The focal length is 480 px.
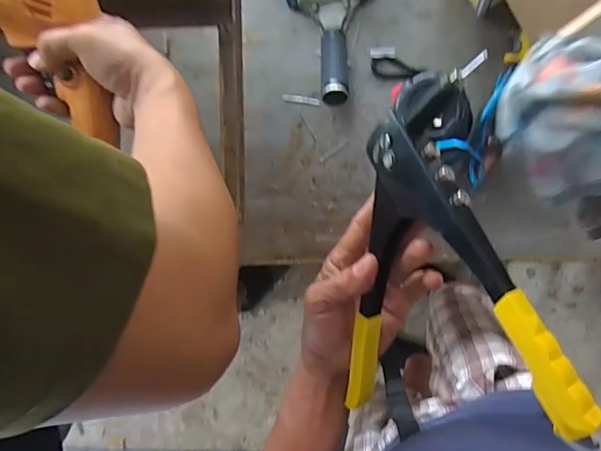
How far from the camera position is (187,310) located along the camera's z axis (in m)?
0.25

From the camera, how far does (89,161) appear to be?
189mm

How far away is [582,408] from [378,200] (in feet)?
0.62

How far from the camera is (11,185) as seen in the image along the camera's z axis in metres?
0.16

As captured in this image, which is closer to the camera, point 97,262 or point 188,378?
point 97,262

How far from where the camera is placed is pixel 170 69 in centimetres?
43.8

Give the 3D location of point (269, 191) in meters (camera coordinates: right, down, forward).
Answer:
(-0.033, -0.038, 0.577)

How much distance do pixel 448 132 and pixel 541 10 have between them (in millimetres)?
142

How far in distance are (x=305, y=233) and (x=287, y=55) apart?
0.690 feet

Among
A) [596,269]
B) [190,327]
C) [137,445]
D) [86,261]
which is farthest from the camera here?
[137,445]

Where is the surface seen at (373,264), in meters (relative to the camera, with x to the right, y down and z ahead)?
(0.055, 0.029, 0.345)

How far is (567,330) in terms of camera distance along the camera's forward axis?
1200mm

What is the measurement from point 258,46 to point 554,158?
0.39 meters

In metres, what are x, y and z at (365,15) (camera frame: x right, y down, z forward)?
(0.079, -0.239, 0.566)

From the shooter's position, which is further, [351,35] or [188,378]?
[351,35]

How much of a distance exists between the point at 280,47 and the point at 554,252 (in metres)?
0.40

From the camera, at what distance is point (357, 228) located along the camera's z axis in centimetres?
38.2

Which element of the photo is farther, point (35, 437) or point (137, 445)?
point (137, 445)

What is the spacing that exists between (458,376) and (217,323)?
0.39 m

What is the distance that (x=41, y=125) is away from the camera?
174 millimetres

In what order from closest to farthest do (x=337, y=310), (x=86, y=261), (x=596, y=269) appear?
(x=86, y=261) < (x=337, y=310) < (x=596, y=269)

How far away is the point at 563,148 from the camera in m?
0.32

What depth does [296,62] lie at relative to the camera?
1.921ft
